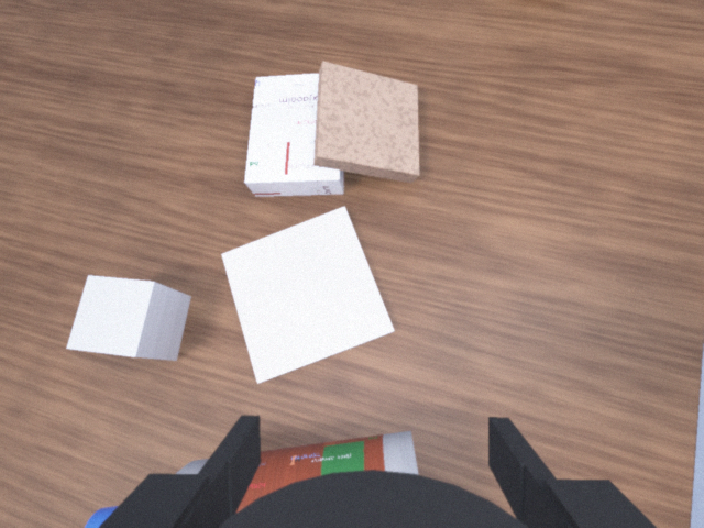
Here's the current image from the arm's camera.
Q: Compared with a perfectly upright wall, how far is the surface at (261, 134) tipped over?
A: ~90°
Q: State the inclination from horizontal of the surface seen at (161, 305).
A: ~90°
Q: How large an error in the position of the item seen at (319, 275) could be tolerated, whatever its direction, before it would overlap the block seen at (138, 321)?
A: ~3.1 centimeters
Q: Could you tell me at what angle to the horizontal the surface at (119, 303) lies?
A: ~0°
